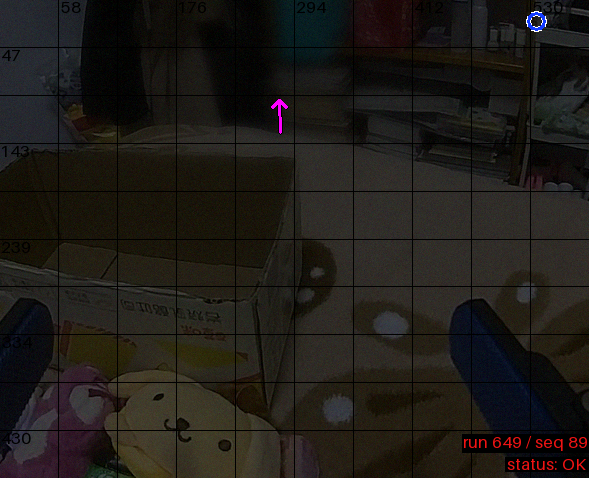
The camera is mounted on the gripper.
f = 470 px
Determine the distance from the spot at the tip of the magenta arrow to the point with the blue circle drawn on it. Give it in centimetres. Measured in 3D, the distance from the spot at the tip of the magenta arrow to the point with the blue circle drawn on it is 71.1 cm.
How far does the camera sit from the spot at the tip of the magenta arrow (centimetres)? Along the camera's viewing axis, the spot at the tip of the magenta arrow is 125.7 cm out.
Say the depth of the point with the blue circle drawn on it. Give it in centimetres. Along the camera's viewing axis, the point with the blue circle drawn on it is 87.4 cm out.
